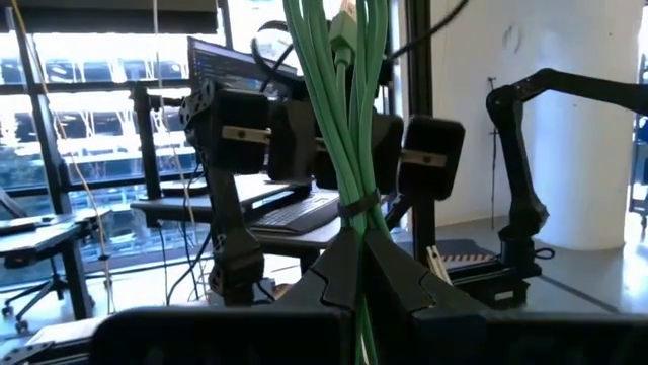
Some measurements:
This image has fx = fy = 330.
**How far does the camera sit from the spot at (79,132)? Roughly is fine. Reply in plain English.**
Approximately 2.9 m.

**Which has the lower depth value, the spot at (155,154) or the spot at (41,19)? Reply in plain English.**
the spot at (155,154)

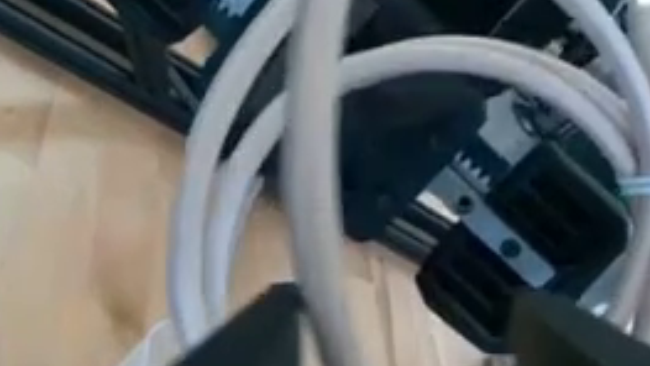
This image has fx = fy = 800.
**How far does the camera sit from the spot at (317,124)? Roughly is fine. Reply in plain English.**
Approximately 0.1 m.

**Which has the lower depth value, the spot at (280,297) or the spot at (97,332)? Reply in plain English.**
the spot at (280,297)

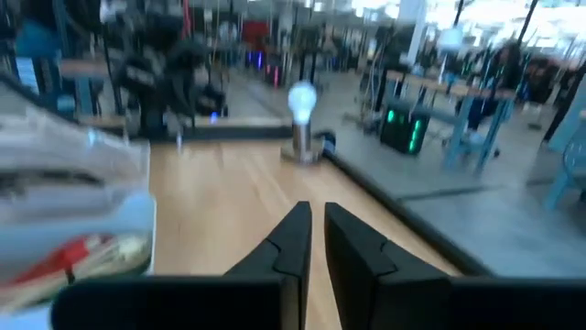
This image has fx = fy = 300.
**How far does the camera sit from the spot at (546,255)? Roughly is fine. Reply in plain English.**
Approximately 1.9 m.

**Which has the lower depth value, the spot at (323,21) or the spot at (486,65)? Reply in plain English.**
the spot at (486,65)

